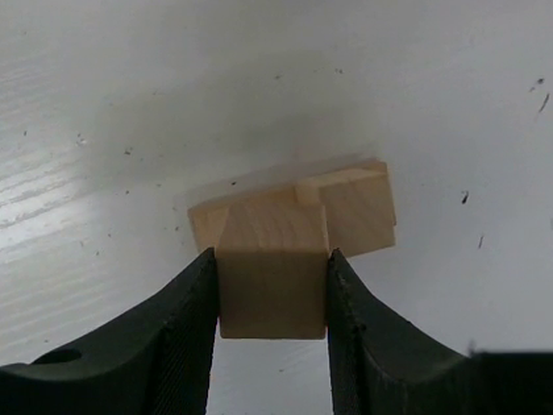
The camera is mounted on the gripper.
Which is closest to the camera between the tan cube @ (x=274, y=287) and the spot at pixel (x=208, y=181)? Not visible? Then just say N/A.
tan cube @ (x=274, y=287)
